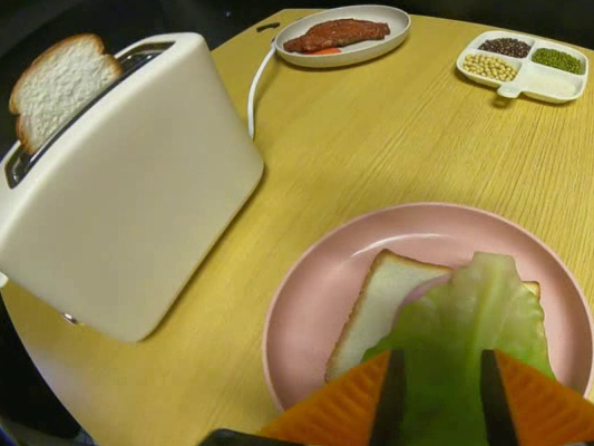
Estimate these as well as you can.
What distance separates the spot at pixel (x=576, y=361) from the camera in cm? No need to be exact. 15
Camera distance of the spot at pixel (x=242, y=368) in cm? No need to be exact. 25
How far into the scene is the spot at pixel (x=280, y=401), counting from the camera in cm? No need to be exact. 19
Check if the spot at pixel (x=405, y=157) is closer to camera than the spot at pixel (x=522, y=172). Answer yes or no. no
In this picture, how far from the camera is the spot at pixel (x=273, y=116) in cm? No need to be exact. 42
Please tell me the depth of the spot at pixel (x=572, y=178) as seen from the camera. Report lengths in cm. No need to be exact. 25
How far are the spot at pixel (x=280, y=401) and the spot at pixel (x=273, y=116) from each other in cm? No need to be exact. 34
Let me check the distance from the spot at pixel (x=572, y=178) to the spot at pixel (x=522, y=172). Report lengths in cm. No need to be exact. 5
